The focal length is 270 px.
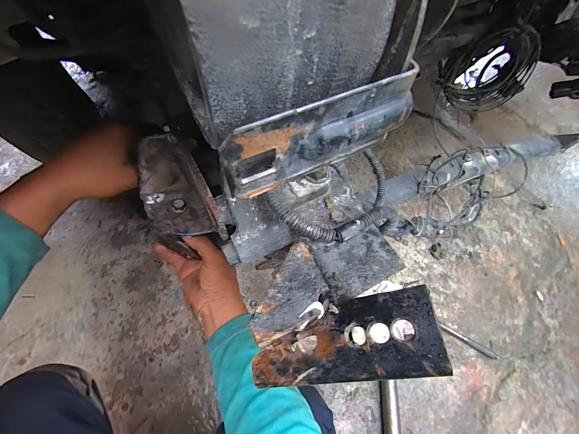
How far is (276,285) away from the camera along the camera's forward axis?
0.210 metres

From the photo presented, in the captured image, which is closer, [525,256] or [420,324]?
[420,324]

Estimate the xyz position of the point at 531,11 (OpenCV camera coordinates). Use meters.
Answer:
(0.373, -0.317, 0.422)

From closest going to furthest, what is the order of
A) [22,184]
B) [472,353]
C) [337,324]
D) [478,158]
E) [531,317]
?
[337,324] < [22,184] < [478,158] < [472,353] < [531,317]

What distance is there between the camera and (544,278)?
0.756 metres

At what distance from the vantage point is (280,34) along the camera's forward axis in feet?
0.303

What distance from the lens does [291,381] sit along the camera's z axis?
19.6 cm

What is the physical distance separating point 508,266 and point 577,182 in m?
0.405

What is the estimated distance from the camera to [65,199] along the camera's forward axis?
27.7cm

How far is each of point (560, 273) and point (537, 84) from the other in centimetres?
75.0

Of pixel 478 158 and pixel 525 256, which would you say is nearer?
pixel 478 158

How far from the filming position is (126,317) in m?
0.696

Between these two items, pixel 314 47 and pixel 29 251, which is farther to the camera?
pixel 29 251

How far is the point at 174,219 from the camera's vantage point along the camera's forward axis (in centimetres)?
33.9

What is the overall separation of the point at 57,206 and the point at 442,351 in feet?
1.159

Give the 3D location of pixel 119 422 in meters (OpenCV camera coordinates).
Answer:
(-0.366, 0.441, 0.589)

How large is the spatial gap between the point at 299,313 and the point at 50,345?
0.785m

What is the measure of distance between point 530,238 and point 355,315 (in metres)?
0.871

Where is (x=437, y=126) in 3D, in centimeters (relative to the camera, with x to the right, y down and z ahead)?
(55.3, -33.8, 102.6)

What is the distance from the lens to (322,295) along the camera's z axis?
204 mm

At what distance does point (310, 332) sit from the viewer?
195 mm

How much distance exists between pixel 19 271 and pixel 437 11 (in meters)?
0.610

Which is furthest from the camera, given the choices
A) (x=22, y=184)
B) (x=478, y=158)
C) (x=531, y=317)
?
(x=531, y=317)
